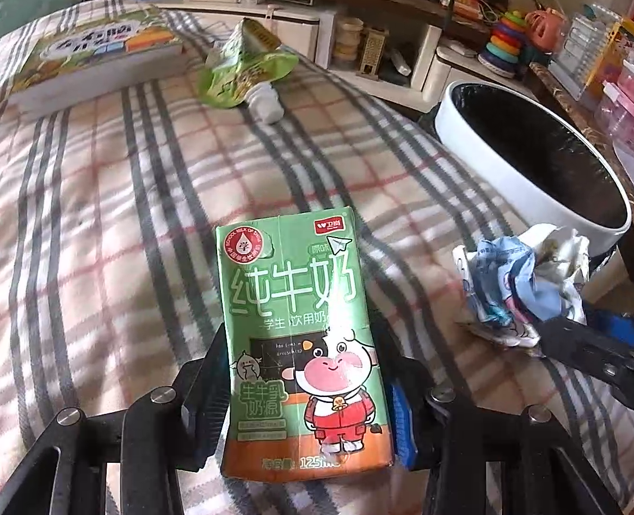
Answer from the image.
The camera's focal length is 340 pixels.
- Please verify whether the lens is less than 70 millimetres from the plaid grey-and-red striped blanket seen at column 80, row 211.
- no
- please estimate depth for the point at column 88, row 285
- roughly 121 millimetres
